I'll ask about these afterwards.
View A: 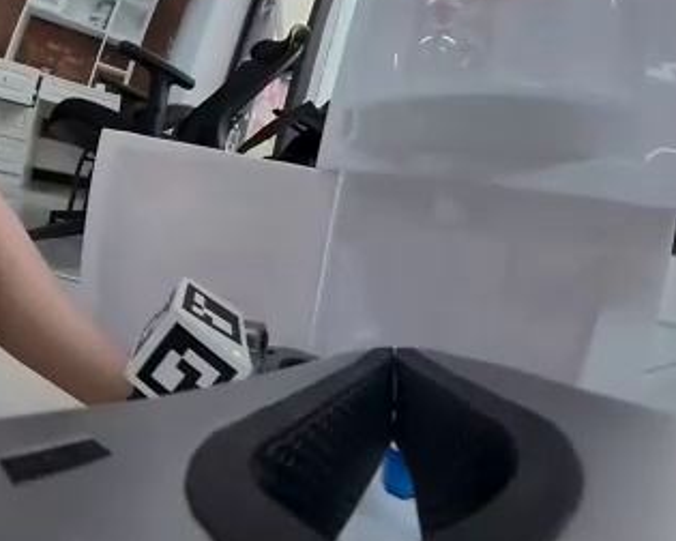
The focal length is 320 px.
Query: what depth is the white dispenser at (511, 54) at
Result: 6.9 inches
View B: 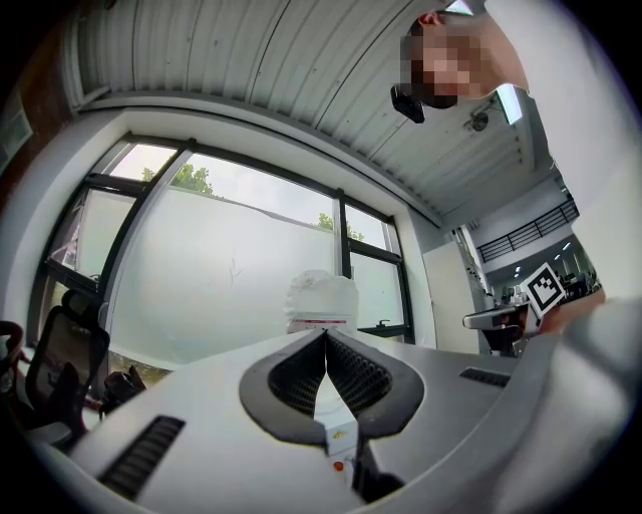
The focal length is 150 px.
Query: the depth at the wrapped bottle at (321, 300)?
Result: 18.1 inches
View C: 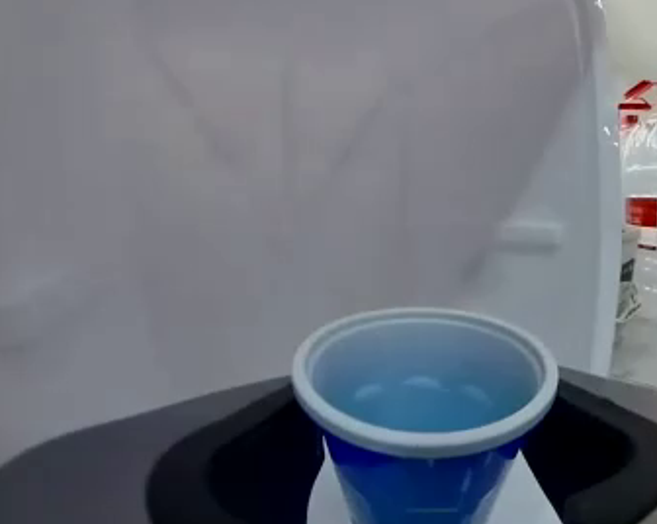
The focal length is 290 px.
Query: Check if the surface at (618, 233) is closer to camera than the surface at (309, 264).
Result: yep
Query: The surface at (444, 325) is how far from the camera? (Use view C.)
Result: 3.3 inches
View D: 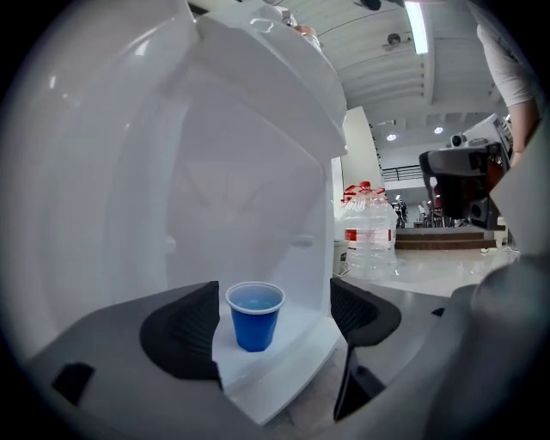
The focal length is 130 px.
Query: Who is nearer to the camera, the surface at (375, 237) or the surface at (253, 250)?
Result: the surface at (253, 250)
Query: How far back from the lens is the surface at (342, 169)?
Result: 54.1 inches
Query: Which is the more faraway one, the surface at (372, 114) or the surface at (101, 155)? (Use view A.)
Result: the surface at (101, 155)
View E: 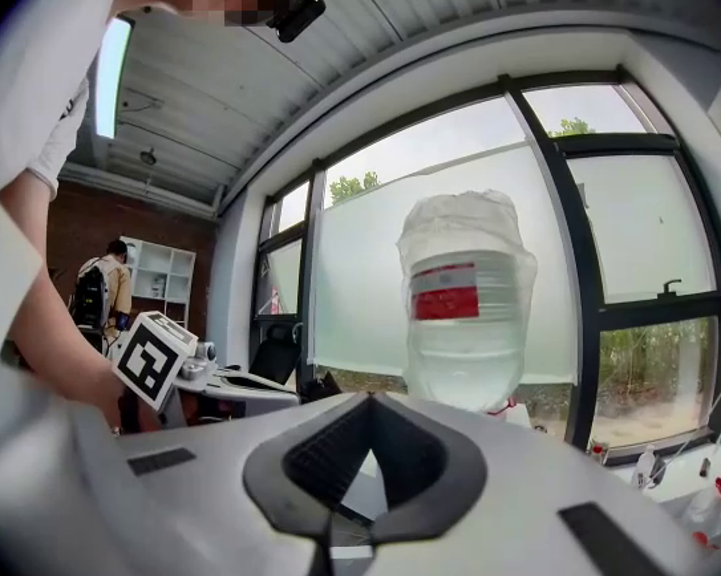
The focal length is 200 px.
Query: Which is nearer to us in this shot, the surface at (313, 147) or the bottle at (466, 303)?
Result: the bottle at (466, 303)
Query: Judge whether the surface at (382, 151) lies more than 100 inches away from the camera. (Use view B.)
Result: nope
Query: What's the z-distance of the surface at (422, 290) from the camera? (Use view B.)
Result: 57.1 inches
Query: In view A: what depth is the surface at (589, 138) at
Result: 5.0 inches
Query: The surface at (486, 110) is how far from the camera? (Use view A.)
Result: 6.0 inches
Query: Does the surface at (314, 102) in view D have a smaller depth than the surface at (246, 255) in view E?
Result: yep
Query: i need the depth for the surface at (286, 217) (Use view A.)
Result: 13.3 inches
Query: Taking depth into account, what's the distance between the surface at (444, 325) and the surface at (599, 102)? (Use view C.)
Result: 5.6 inches
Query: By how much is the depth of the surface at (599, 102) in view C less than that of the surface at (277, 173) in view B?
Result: 50.4 inches
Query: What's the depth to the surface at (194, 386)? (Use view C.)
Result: 7.8 inches
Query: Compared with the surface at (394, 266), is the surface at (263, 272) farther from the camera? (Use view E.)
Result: yep
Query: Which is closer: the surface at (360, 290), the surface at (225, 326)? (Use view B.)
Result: the surface at (225, 326)
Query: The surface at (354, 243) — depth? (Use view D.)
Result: 22.3 inches
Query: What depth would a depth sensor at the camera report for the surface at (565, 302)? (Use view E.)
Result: 23.9 inches
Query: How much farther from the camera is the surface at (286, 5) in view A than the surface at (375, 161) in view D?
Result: 21.7 inches
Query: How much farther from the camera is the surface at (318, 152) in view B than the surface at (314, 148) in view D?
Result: 43.7 inches
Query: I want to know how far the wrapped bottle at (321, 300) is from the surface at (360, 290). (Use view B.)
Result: 37.5 inches
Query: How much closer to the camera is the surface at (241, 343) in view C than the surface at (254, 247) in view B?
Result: 33.2 inches
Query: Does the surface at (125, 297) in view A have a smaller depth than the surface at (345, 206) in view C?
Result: nope
